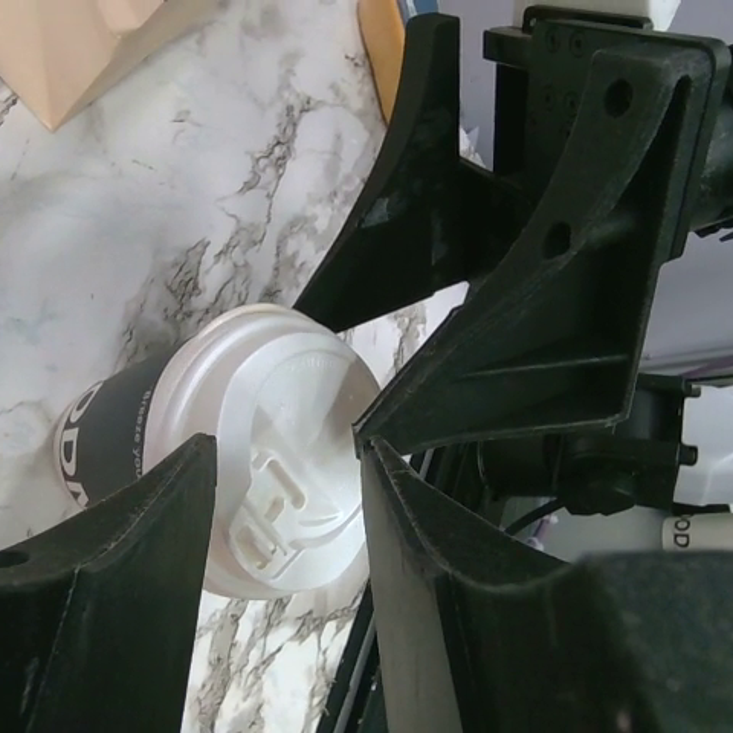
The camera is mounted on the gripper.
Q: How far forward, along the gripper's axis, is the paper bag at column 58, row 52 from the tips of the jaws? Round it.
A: 17 cm.
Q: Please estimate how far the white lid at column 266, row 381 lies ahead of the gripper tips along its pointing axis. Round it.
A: 3 cm.
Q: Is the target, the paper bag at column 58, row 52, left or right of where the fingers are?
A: Left.
